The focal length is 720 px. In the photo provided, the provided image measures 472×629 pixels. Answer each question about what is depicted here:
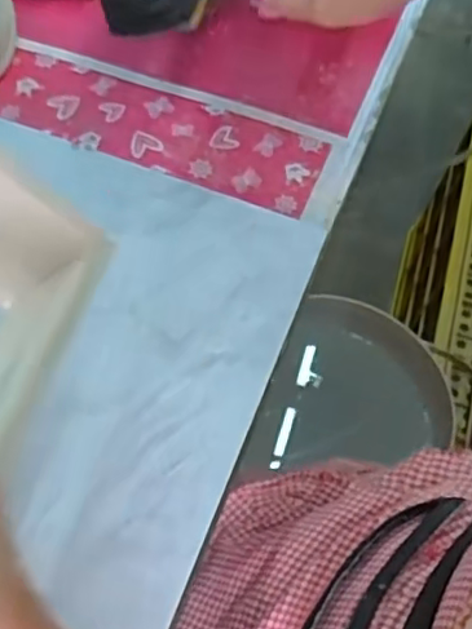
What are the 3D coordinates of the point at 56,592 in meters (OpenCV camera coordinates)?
(-0.085, 0.132, 0.325)

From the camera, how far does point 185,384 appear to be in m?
0.389

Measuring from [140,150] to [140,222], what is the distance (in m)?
0.069

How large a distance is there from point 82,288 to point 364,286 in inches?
42.24

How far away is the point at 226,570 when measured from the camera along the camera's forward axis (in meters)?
0.401

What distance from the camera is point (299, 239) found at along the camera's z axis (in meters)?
0.447

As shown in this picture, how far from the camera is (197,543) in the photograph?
347mm

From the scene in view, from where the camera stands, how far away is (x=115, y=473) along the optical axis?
358mm

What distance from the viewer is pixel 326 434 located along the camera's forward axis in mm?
1184

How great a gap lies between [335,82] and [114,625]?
39.6cm

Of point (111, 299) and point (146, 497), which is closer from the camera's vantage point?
point (146, 497)

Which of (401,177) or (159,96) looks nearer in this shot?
(159,96)

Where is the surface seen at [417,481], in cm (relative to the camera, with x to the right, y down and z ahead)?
(9.7, 9.1, 39.1)

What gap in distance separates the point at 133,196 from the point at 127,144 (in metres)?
0.056

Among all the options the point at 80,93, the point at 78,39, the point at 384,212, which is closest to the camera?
the point at 80,93

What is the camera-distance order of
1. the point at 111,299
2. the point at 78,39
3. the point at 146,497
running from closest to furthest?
the point at 146,497 → the point at 111,299 → the point at 78,39

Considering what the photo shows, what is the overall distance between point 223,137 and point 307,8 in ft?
0.322

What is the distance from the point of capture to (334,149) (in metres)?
0.500

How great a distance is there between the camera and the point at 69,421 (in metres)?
0.368

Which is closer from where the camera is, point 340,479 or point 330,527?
point 330,527

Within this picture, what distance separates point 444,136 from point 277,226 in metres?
1.210

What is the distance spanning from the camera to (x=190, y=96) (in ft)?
1.695

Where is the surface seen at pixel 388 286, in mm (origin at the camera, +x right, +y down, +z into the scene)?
(269, -46, 1322)
